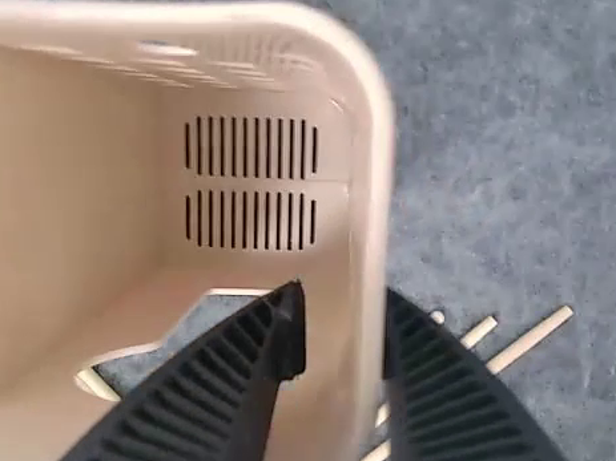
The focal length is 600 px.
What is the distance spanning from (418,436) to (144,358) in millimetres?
198

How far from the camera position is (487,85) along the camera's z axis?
0.234 metres

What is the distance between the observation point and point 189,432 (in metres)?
0.092

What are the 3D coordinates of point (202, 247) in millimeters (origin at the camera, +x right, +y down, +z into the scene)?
(-42, 7, 242)

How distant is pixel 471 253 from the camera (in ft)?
0.809

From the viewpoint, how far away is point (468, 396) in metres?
0.098

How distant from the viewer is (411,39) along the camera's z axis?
0.768 ft

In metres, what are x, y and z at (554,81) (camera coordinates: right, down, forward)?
(0.096, -0.058, 0.231)

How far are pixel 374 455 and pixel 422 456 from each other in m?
0.191

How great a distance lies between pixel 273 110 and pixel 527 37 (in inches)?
4.04

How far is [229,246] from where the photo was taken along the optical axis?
242 mm

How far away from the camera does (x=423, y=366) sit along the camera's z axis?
10.5 cm

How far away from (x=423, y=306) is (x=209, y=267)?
9.0 centimetres

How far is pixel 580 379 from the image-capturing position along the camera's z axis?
25.0 cm

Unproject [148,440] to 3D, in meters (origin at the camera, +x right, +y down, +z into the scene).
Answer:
(-0.023, 0.030, 0.090)

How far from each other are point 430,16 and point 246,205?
10.3cm

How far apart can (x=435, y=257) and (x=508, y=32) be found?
0.094 meters

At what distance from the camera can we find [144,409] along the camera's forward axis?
0.311ft
